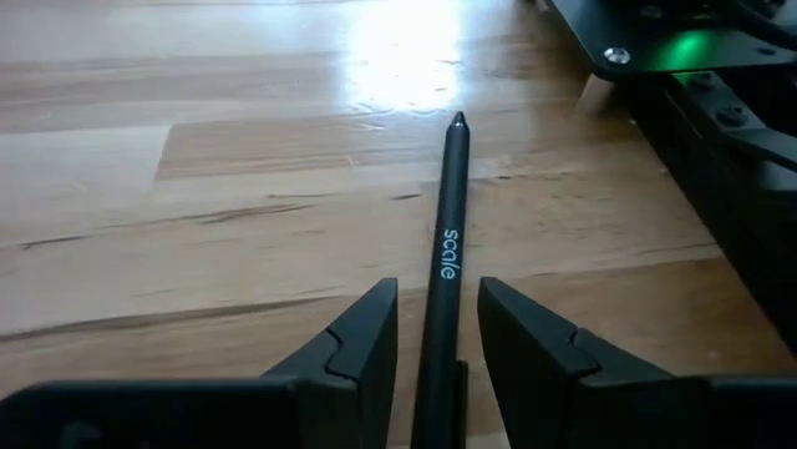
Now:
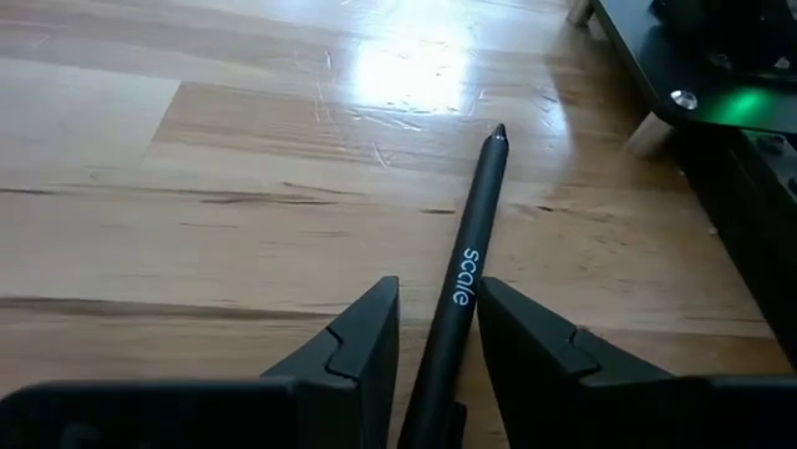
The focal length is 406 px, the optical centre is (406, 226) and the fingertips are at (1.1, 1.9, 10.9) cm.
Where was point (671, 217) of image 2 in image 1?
[622, 165]
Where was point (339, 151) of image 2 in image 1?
[314, 160]
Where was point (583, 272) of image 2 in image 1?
[542, 227]
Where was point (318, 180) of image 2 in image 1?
[298, 188]
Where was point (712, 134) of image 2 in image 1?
[652, 81]
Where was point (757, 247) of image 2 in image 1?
[699, 178]
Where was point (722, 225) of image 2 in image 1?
[670, 163]
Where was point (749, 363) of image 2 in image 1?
[699, 284]
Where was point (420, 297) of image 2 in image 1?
[407, 271]
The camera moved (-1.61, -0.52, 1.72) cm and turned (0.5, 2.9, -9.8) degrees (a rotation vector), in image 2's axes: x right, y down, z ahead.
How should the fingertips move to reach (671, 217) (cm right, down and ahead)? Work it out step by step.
In image 1: (622, 165)
Lens distortion: small
Without the rotation = (622, 165) rotated by (-0.5, -2.9, 9.8) degrees = (603, 205)
Parallax in x = 603 − 671 = -68 px
Pixels from centre = 603 − 406 = 197 px
Depth = (focal length × move right − pixels from centre × move ahead) / parallax = (406 × (-1.61) − 197 × 1.72) / (-68) = (-653.66 − 338.84) / (-68) = -992.5 / (-68) = 14.6 cm
Right of the camera = (x − centre x) × depth / focal length = (671 − 406) × 14.6 / 406 = 9.5 cm
Down from the camera = (y − centre y) × depth / focal length = (217 − 226) × 14.6 / 406 = -0.3 cm
Offset = (right, down, depth) − fingertips = (9.5, -0.3, 14.6) − (1.1, 1.9, 10.9) = (8.4, -2.2, 3.7) cm
Between the fingers? no
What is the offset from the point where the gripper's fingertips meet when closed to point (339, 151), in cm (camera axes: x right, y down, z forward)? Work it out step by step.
In image 1: (314, 160)
Lens distortion: small
Without the rotation = (314, 160) rotated by (-0.5, -2.9, 9.8) degrees = (305, 146)
Parallax in x = 305 − 339 = -34 px
Pixels from centre = 305 − 406 = -101 px
Depth = (focal length × move right − pixels from centre × move ahead) / parallax = (406 × (-1.61) − (-101) × 1.72) / (-34) = (-653.66 − (-173.72)) / (-34) = -479.94 / (-34) = 14.1 cm
Right of the camera = (x − centre x) × depth / focal length = (339 − 406) × 14.1 / 406 = -2.3 cm
Down from the camera = (y − centre y) × depth / focal length = (151 − 226) × 14.1 / 406 = -2.6 cm
Offset = (right, down, depth) − fingertips = (-2.3, -2.6, 14.1) − (1.1, 1.9, 10.9) = (-3.4, -4.5, 3.2) cm
Between the fingers? no
